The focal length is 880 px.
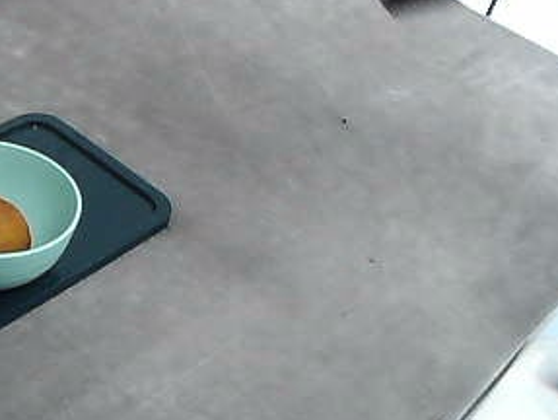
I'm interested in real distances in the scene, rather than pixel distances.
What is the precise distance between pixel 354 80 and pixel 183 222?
321mm

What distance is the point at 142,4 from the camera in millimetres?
947

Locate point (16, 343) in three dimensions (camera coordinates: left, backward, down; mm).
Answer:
(169, -551, 85)

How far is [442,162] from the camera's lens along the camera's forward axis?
2.816 feet

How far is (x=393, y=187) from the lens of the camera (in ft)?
2.637

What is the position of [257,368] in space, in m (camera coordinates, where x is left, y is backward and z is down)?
(0.014, -0.589, 0.107)

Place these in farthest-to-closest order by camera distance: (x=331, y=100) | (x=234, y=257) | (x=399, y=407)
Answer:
(x=331, y=100) → (x=234, y=257) → (x=399, y=407)

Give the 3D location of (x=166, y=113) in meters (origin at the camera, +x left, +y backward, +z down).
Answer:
(0.102, -0.802, -0.087)

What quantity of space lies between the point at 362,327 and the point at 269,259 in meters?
0.090

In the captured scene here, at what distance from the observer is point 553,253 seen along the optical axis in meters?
0.789

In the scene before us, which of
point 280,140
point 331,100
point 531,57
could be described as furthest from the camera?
point 531,57

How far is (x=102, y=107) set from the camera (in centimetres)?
78.1

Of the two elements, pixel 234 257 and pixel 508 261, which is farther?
pixel 508 261

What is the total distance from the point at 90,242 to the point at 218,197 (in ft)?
0.422

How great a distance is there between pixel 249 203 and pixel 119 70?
0.677ft

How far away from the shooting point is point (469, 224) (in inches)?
31.15

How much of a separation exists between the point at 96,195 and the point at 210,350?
17.2 centimetres

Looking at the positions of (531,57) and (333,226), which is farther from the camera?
(531,57)

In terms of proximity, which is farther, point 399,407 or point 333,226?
point 333,226

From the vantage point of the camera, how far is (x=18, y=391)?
52.1cm

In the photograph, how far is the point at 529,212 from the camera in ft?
2.723

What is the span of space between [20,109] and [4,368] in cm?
28.7

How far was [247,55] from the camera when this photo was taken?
92.3 cm
